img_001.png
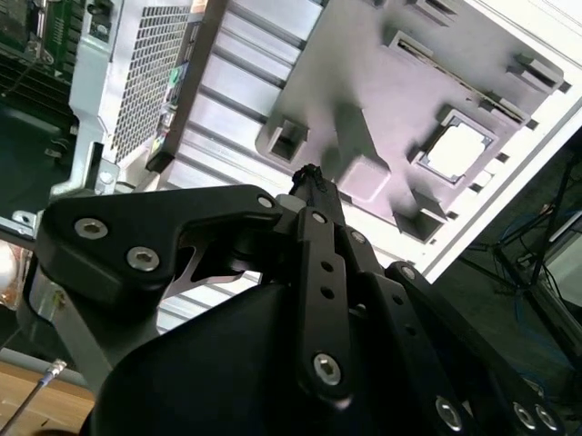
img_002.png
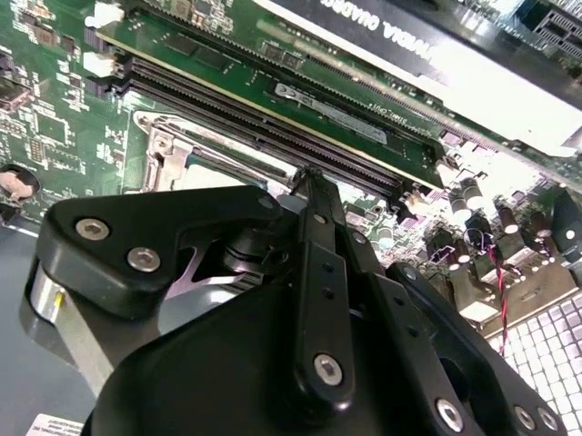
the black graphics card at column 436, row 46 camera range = 7.0 centimeters
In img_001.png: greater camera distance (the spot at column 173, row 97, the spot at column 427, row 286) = the spot at column 173, row 97
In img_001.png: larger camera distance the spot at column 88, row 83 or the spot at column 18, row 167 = the spot at column 18, row 167
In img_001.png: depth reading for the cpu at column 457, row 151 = 34.7 centimeters
